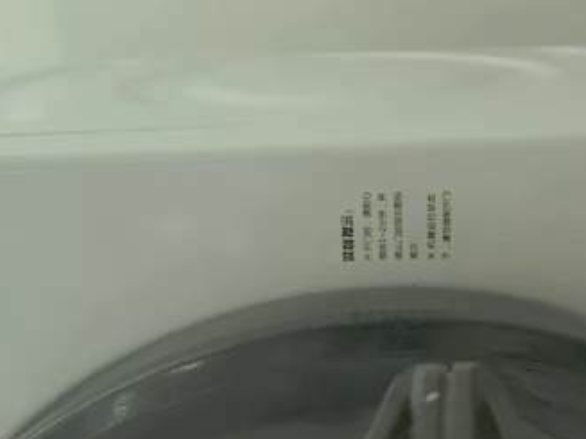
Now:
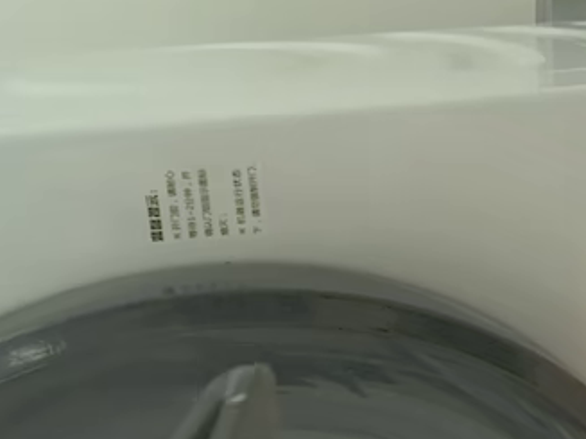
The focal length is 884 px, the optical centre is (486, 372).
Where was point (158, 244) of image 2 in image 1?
[348, 264]
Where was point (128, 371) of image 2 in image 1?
[310, 391]
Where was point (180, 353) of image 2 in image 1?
[361, 377]
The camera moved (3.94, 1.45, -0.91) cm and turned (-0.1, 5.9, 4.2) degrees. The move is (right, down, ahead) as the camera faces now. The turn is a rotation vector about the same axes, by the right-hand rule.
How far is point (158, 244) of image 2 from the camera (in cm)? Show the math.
In image 1: (348, 264)
Lens distortion: small
Without the rotation = (348, 264) rotated by (0.1, -5.9, -4.2) degrees = (245, 274)
Shift in x = 245 - 158 = 87 px
Pixels from centre = 245 - 486 = -241 px
Depth = (focal length · move right - pixels from centre · move ahead) / shift = (884 · 3.94 - (-241) · (-0.91)) / 87 = (3482.96 - 219.31) / 87 = 3263.65 / 87 = 37.5 cm
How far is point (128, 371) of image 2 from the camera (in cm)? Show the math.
In image 1: (310, 391)
Lens distortion: small
Without the rotation = (310, 391) rotated by (0.1, -5.9, -4.2) degrees = (215, 407)
Shift in x = 215 - 128 = 87 px
Pixels from centre = 215 - 486 = -271 px
Depth = (focal length · move right - pixels from centre · move ahead) / shift = (884 · 3.94 - (-271) · (-0.91)) / 87 = (3482.96 - 246.61) / 87 = 3236.35 / 87 = 37.2 cm
